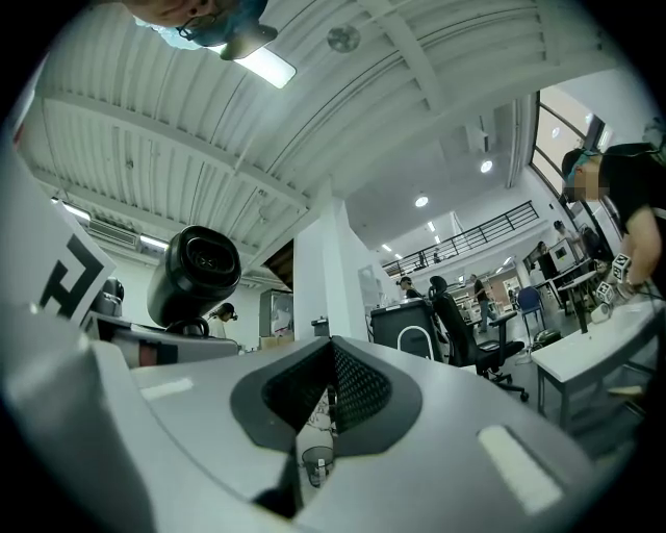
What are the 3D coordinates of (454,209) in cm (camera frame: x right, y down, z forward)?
(517.5, -221.9, 562.6)

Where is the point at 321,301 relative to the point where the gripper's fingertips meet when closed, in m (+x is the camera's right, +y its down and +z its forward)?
(-0.162, 0.484, 1.970)

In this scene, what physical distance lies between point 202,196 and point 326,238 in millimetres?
1972

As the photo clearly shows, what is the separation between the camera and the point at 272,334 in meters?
2.521

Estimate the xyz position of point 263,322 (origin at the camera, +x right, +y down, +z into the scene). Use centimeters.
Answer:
(-134.1, 116.9, 277.7)

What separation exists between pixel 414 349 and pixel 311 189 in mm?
2203

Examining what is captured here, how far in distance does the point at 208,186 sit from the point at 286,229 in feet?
4.264

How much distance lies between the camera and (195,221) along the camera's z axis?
219.2cm

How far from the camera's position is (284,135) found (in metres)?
1.335

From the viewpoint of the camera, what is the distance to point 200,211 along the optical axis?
204.4cm

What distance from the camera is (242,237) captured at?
112.05 inches

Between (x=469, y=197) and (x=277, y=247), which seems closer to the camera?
(x=277, y=247)

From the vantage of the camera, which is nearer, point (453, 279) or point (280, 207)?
point (280, 207)

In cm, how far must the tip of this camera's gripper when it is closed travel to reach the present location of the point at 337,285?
125.9

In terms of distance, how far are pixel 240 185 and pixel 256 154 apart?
0.533 metres

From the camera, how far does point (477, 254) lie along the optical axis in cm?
429.0

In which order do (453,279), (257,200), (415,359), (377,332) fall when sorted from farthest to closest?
1. (453,279)
2. (257,200)
3. (377,332)
4. (415,359)

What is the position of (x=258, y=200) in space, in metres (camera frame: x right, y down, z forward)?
(-1.088, -0.887, 2.081)

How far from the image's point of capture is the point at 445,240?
5.470m

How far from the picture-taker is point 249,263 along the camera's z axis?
3.260 metres

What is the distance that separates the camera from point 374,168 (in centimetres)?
157.2

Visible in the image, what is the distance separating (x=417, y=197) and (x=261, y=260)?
558.6cm

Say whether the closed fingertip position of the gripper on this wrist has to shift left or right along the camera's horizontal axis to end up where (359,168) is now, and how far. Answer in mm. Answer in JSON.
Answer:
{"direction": "right", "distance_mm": 291}

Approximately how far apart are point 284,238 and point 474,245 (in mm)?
6493

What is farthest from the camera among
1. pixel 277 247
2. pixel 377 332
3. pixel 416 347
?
pixel 277 247

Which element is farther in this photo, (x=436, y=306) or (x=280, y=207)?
(x=280, y=207)

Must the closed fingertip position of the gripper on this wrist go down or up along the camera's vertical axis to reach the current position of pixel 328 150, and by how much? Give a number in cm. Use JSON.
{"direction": "up", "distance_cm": 129.7}
